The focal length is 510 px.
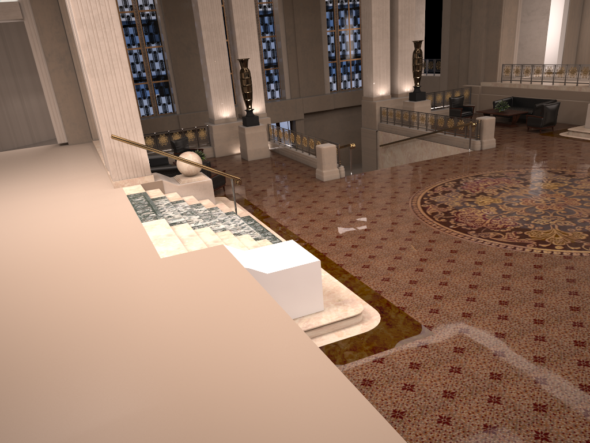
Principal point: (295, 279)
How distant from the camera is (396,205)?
33.2ft

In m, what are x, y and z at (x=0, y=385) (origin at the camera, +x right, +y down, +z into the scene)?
(-2.24, 0.80, 3.87)

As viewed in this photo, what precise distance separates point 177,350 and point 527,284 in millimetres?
4792

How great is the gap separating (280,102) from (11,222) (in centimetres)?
1723

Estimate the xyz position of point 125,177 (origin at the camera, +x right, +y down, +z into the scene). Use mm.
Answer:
(-3116, -1886, 9355)

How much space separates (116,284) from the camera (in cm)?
539

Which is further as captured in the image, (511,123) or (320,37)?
(320,37)

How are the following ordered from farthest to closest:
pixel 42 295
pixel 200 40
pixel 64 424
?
pixel 200 40
pixel 42 295
pixel 64 424

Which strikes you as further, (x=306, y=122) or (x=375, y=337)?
(x=306, y=122)

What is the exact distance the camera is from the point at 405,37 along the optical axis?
17517 mm

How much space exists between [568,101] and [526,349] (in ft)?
45.3

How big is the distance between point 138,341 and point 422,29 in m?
23.1

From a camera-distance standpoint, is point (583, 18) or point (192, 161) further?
point (583, 18)

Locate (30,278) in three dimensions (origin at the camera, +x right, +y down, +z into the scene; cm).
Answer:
(-300, -2, 576)

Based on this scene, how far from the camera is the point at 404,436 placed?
4365 millimetres

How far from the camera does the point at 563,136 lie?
47.8 ft

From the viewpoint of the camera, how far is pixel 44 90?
13.9 metres

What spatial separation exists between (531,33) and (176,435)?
2635 cm

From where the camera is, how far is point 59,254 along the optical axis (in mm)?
6401

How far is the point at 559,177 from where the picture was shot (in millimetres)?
10958

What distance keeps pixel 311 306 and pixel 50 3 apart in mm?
12229

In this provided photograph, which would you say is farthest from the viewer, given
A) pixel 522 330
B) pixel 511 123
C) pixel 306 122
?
pixel 306 122

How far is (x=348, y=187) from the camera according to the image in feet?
38.2
